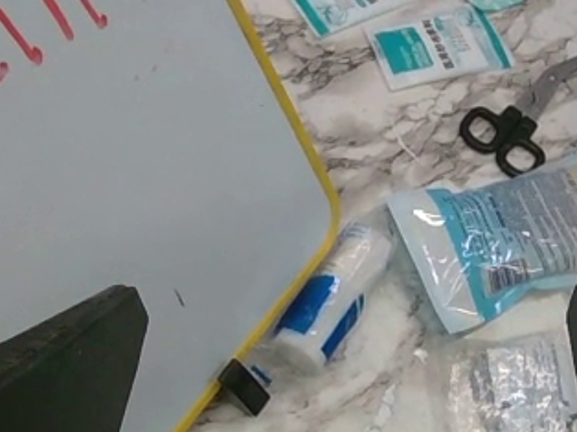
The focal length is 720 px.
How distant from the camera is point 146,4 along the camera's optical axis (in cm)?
29.1

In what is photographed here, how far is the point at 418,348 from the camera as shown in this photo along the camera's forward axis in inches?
16.00

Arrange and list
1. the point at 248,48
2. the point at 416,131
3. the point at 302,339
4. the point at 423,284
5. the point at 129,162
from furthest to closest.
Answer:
the point at 416,131 > the point at 423,284 > the point at 302,339 > the point at 248,48 > the point at 129,162

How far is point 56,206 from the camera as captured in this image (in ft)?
0.927

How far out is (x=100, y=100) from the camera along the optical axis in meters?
0.286

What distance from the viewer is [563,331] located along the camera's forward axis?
0.411 meters

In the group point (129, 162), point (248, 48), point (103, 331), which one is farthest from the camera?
point (248, 48)

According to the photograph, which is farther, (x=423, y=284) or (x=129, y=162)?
(x=423, y=284)

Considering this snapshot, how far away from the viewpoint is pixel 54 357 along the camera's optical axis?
0.117 m

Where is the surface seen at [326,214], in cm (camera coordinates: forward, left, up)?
(39.3, -2.1, 0.1)

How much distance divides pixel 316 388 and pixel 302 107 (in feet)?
0.591

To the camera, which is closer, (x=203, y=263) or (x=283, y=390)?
(x=203, y=263)

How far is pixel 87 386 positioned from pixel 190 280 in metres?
0.207

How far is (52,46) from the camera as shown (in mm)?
269

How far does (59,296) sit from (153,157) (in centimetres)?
6.6

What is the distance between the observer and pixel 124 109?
11.58 inches

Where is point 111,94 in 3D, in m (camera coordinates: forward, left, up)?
(0.289, 0.067, 0.047)

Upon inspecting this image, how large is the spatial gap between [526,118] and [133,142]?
291 millimetres

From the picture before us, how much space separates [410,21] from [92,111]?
0.957 ft

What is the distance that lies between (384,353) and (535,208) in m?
0.132

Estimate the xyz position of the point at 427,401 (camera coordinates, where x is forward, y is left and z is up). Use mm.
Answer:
(394, -77, -103)

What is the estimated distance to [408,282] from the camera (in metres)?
0.423

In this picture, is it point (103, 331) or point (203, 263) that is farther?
point (203, 263)
